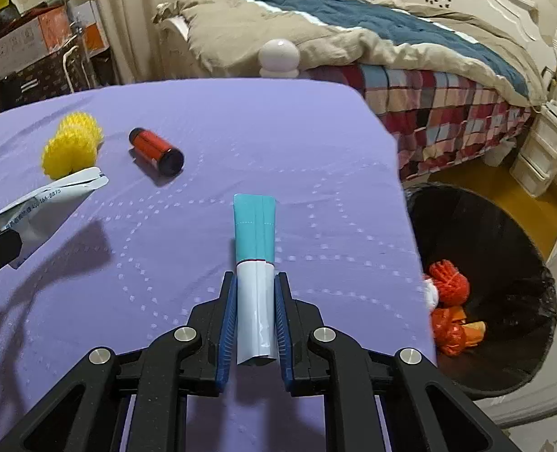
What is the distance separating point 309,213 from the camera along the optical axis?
0.182 metres

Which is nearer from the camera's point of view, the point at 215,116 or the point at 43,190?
the point at 43,190

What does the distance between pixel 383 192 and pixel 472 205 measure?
0.742 ft

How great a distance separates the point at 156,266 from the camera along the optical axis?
0.503 feet

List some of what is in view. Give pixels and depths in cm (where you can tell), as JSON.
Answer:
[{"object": "black-lined trash bin", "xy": [496, 283]}, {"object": "bed", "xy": [369, 39], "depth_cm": 40.6}]

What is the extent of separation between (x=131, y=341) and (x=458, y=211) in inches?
15.51

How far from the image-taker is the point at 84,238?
0.534 feet

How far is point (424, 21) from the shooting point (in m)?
1.050

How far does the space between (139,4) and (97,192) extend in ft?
6.143

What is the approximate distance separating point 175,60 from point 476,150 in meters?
1.485

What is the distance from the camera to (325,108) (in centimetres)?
28.0

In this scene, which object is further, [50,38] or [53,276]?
[50,38]

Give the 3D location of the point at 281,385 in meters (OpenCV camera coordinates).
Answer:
(0.003, 0.074, 0.114)

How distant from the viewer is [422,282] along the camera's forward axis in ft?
0.489

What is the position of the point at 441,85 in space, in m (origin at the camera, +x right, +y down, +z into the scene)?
(0.437, -0.359, 0.573)

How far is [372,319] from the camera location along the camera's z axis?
13.5cm

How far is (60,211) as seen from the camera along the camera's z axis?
12.6cm

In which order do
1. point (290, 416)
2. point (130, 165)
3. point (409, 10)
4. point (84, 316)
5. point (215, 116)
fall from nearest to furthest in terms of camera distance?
point (290, 416) < point (84, 316) < point (130, 165) < point (215, 116) < point (409, 10)
